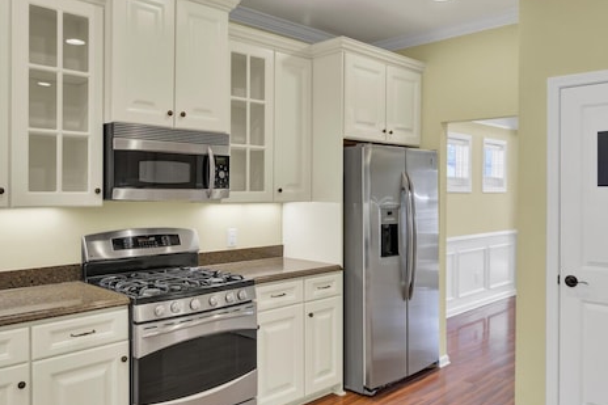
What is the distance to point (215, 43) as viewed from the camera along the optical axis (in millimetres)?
3170

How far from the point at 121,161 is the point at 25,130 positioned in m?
0.48

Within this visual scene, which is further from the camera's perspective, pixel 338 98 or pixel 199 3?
pixel 338 98

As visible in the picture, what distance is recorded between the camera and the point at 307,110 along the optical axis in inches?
154

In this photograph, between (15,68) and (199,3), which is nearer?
(15,68)

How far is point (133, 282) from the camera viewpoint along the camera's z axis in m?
2.90

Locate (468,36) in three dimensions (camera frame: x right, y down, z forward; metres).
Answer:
(1.28, -1.30, 4.13)

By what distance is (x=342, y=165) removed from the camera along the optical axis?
3.75m

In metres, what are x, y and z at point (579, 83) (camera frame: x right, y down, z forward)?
(1.57, -0.68, 3.03)

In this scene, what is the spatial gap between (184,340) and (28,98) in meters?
1.42

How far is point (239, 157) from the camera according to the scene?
354cm

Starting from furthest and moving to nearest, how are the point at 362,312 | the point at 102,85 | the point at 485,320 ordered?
1. the point at 485,320
2. the point at 362,312
3. the point at 102,85

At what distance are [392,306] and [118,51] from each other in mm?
2509

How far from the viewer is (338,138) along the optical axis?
3.75 meters

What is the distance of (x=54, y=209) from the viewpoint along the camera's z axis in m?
2.92

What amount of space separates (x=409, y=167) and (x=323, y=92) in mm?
859

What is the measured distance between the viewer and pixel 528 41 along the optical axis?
3.24 m

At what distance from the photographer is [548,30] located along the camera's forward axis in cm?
316

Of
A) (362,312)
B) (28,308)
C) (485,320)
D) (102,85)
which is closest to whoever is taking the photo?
(28,308)

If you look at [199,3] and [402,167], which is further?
[402,167]

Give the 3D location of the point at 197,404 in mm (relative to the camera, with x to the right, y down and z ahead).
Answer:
(-569, 1073, 2800)

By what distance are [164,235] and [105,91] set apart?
102cm

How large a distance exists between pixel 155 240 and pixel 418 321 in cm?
210
